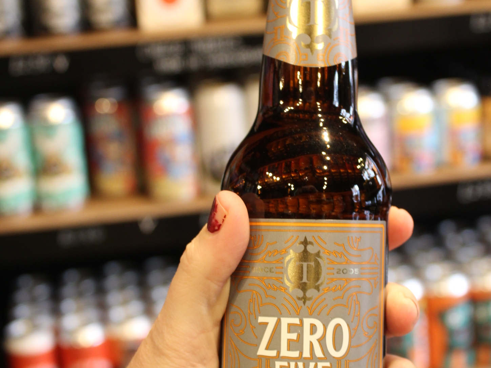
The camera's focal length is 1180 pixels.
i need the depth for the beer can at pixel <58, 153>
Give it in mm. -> About 1564 mm
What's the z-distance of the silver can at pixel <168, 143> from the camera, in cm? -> About 158 cm
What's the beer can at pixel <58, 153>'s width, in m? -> About 0.07 m
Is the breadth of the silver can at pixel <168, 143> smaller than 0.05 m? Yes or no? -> No
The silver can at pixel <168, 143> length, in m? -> About 0.16 m
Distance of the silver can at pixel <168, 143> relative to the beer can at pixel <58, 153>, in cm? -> About 15 cm
